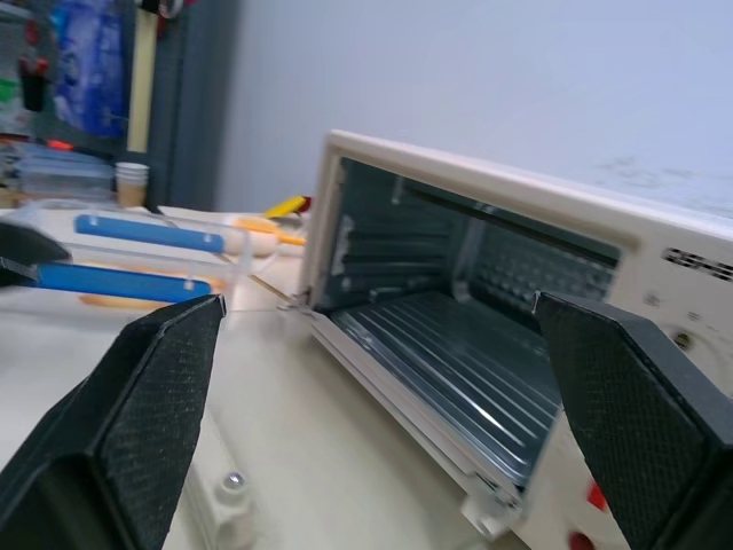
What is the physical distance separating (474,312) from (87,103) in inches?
47.41

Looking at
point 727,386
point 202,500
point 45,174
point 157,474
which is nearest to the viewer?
point 157,474

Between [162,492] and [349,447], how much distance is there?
251 mm

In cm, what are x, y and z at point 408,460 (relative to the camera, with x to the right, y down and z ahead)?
(3.2, 12.4, 30.0)

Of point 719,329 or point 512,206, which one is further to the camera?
point 512,206

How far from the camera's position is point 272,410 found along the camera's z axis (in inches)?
12.88

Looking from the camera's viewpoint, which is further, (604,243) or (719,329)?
(604,243)

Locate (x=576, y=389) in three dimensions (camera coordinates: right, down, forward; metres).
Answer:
(0.041, 0.022, 0.085)

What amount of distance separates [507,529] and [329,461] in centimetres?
11.5

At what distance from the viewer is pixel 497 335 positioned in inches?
17.83

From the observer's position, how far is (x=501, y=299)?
0.508 m

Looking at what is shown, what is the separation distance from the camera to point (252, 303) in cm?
49.0

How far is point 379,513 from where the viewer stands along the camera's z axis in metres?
0.260

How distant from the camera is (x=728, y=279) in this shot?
18.0 centimetres

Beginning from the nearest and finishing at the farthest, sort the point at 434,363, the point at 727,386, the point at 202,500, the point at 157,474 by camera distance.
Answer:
the point at 157,474, the point at 727,386, the point at 202,500, the point at 434,363

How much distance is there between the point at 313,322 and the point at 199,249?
17.3cm

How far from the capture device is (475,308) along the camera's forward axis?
0.505m

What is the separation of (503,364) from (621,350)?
33.6cm

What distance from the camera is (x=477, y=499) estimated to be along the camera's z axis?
0.255 m

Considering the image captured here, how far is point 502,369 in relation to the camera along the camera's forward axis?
0.380 meters

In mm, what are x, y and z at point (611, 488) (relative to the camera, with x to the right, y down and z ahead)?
(41, 35, 73)

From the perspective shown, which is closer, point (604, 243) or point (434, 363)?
point (604, 243)
